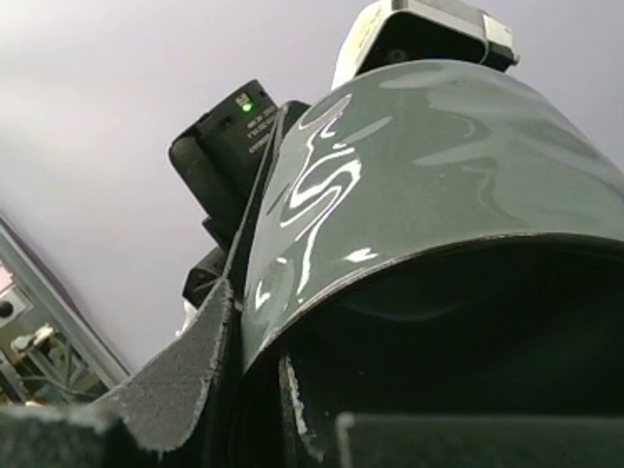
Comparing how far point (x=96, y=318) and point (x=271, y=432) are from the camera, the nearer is point (x=271, y=432).
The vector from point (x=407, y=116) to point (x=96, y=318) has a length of 0.86 metres.
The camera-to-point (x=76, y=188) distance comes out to 0.86 metres.
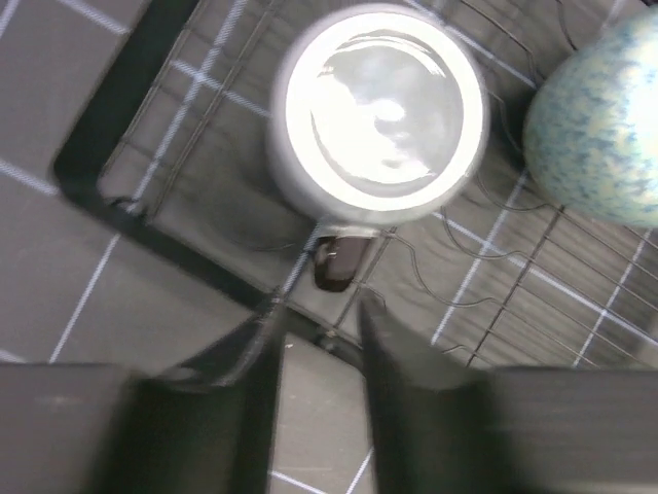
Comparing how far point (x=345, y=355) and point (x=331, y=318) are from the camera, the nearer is point (x=345, y=355).
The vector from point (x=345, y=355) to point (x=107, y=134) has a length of 0.17 metres.
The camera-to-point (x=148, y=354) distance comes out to 0.26 metres.
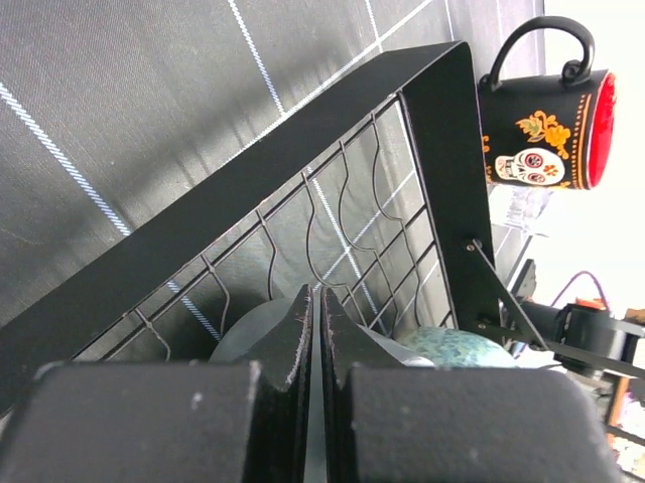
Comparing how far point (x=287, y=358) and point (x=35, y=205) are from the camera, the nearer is point (x=287, y=358).
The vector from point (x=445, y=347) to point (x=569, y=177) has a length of 0.19 metres.
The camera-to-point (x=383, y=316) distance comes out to 0.34 metres.
